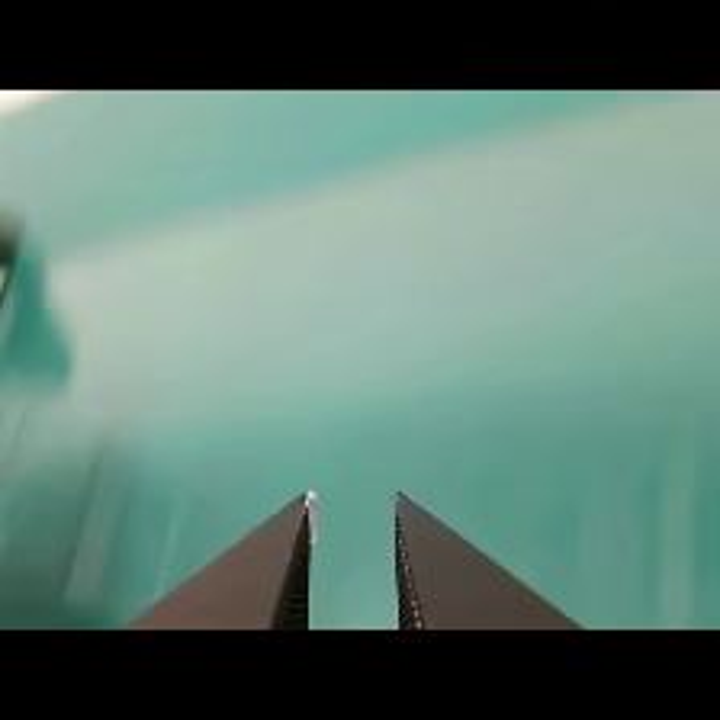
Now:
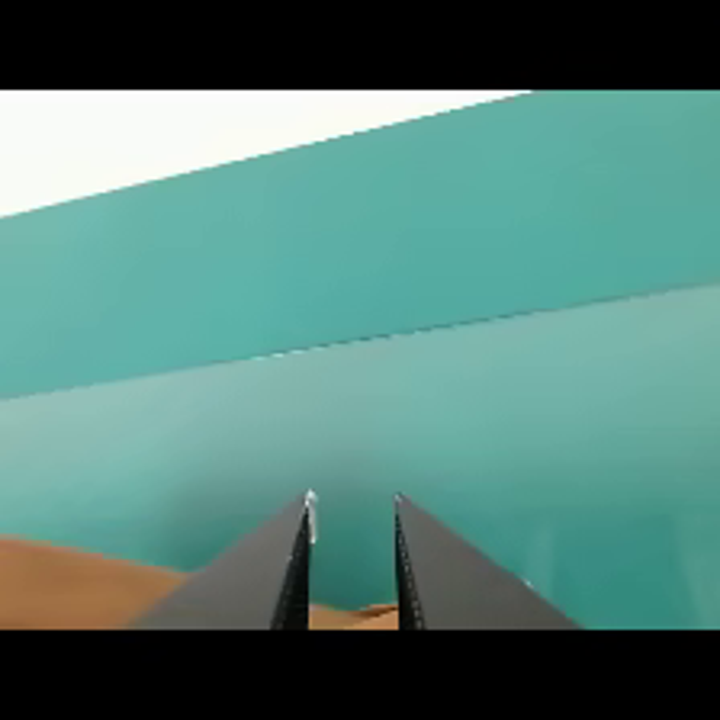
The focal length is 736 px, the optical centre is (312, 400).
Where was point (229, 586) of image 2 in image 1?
on the gripper
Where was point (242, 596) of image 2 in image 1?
on the gripper
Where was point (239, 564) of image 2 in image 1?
on the gripper
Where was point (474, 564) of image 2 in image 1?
on the gripper
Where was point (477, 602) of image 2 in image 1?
on the gripper
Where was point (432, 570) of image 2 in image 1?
on the gripper
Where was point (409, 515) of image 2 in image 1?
on the gripper
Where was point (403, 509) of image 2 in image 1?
on the gripper
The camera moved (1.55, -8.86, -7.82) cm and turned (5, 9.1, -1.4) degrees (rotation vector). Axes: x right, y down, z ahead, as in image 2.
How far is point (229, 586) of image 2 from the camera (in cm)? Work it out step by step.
Same point in image 1: it moves with the camera, so can't triangulate
Estimated depth ≈ 14.1 cm
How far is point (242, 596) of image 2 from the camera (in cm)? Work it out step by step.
Same point in image 1: it moves with the camera, so can't triangulate
Estimated depth ≈ 13.7 cm
